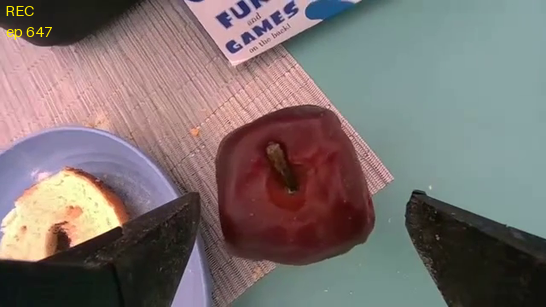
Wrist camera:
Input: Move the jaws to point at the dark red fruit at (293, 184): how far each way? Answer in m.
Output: left: 0.004, up: 0.016
